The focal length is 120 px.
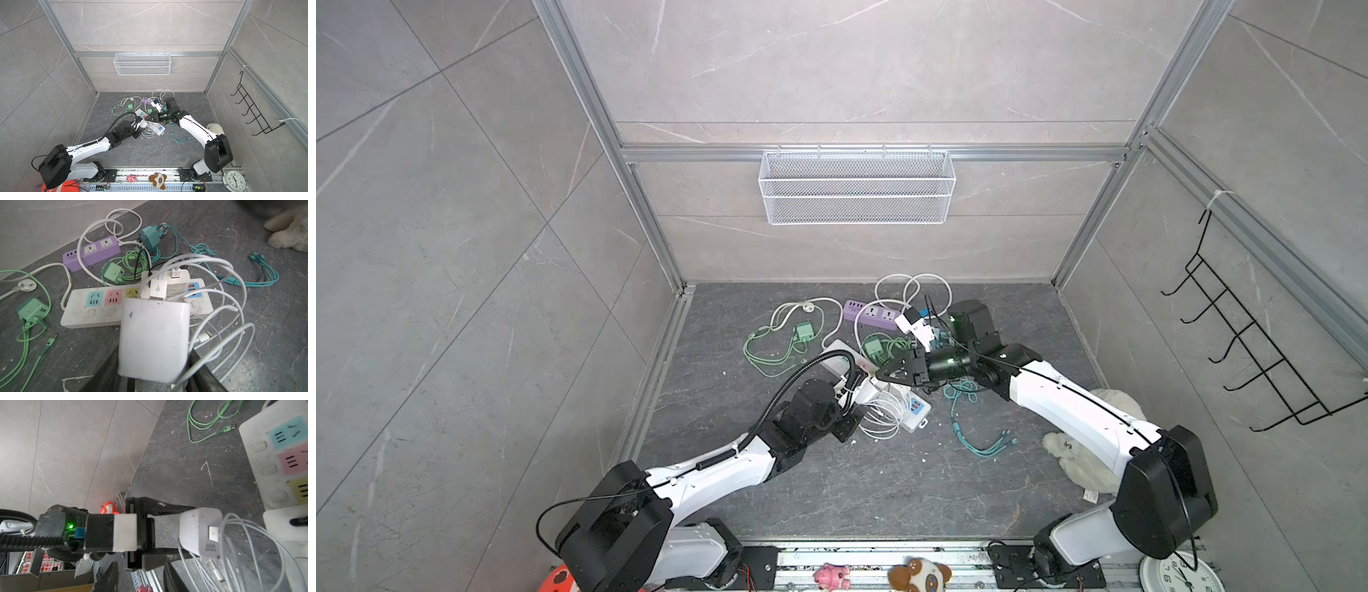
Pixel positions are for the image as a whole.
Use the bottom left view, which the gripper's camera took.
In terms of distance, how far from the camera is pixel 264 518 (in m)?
0.158

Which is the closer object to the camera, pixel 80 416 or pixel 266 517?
pixel 266 517

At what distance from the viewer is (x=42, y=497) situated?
1.867ft

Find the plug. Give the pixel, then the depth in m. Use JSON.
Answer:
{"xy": [200, 532], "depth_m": 0.137}

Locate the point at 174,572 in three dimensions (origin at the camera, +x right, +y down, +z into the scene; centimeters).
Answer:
(1.3, 4.9, 8.5)

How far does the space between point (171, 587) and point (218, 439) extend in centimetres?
33.5

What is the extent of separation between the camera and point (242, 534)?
0.801ft

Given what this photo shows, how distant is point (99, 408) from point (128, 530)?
1.967ft

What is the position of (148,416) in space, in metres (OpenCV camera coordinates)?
(-0.029, -0.374, 0.615)

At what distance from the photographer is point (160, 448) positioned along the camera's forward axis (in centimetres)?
50.6

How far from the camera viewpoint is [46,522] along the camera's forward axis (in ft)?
0.534

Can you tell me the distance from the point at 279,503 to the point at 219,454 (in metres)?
0.153

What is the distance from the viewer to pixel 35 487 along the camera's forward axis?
535mm

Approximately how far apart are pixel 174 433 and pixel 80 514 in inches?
16.22

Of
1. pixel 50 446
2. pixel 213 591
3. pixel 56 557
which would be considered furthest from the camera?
pixel 50 446

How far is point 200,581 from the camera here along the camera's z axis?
0.281 metres

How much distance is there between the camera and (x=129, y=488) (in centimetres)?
64.9

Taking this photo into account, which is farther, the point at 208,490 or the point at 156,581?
the point at 156,581
